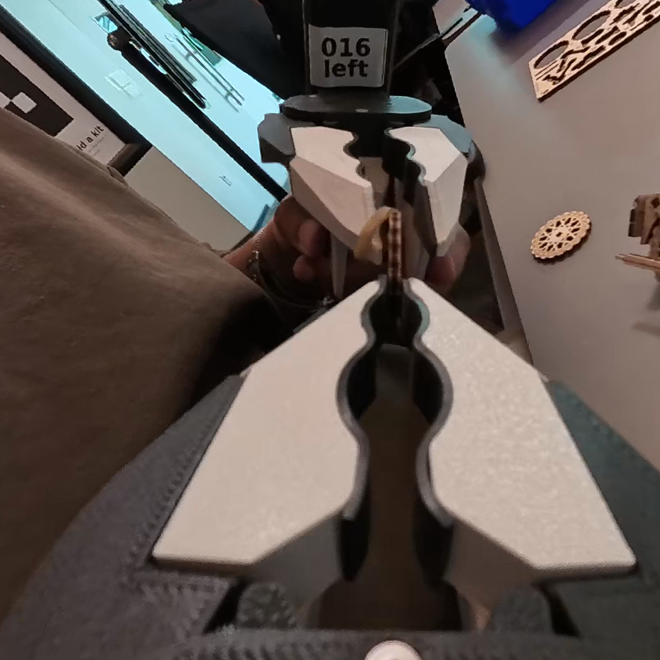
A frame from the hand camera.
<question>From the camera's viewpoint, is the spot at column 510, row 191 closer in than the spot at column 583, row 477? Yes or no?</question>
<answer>no</answer>
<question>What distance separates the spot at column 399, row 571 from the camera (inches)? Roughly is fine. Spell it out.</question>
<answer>eight inches</answer>
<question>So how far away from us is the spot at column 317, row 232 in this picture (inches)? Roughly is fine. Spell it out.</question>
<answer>eight inches</answer>
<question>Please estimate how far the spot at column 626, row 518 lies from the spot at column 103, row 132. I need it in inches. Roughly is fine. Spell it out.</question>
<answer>thirty-three inches</answer>
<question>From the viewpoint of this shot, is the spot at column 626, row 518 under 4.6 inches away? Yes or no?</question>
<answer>yes</answer>
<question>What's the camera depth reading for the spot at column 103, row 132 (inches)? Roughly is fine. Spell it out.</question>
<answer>thirty inches</answer>
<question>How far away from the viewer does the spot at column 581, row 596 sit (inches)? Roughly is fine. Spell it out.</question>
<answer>two inches</answer>
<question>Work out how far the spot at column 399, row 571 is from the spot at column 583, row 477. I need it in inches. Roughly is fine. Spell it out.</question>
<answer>six inches</answer>
